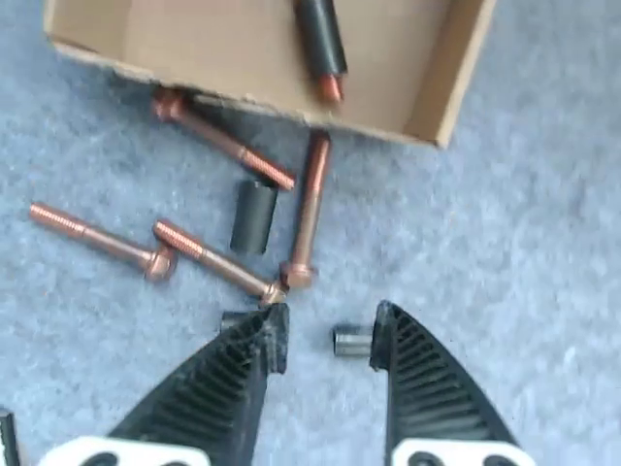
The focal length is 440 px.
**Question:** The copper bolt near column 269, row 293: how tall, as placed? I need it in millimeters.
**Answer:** approx. 15 millimeters

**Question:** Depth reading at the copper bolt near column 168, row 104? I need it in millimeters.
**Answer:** approx. 195 millimeters

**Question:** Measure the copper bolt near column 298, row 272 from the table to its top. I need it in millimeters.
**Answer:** approx. 16 millimeters

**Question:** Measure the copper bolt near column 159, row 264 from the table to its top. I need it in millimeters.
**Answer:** approx. 16 millimeters

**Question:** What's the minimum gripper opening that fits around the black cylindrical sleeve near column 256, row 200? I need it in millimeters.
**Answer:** approx. 17 millimeters

